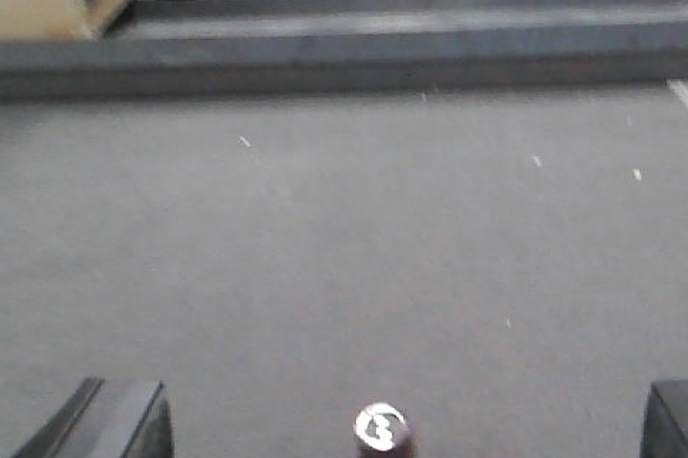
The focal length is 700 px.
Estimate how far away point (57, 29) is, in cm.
82.8
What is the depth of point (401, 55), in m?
0.800
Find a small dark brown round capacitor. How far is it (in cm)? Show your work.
Position in the image: (381, 427)
Edge pixels: (359, 452), (413, 443)
Apparent size = sqrt((413 - 359)^2 + (452 - 443)^2) = 55 px
True size: about 2.9 cm
Depth = focal length * true size / apparent size = 700 * 2.9 / 55 = 36.9 cm
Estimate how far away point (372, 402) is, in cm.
45.0
